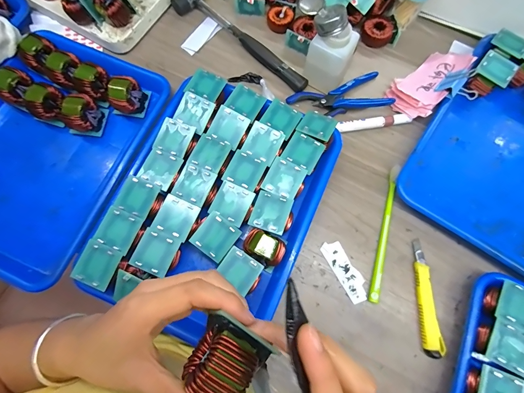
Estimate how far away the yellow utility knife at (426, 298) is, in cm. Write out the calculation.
Edge pixels: (412, 240), (436, 358)
Physical size across the view ≈ 15.1 cm
Apparent size = √((436 - 412)² + (358 - 240)²) = 120 px
Focal length ≈ 290 px
Distance = focal length · physical size / apparent size = 290 · 15.1 / 120 = 36.5 cm
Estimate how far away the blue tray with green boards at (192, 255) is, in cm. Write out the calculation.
Edge pixels: (189, 77), (89, 293)
Physical size across the view ≈ 31.2 cm
Apparent size = √((189 - 89)² + (293 - 77)²) = 238 px
Distance = focal length · physical size / apparent size = 290 · 31.2 / 238 = 38.0 cm
